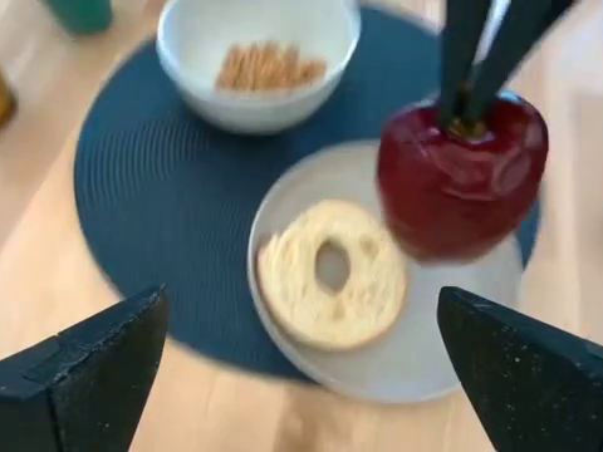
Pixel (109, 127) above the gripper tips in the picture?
Yes.
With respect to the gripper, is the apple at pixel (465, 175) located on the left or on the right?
For the apple at pixel (465, 175), it's right.
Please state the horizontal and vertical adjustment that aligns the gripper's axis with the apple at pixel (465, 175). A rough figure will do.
The gripper should go 7 cm right and 2 cm up.
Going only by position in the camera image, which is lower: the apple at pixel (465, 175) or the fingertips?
In the camera image, the fingertips appear lower than the apple at pixel (465, 175).
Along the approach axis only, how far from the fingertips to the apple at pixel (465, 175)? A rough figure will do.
6 cm or so.
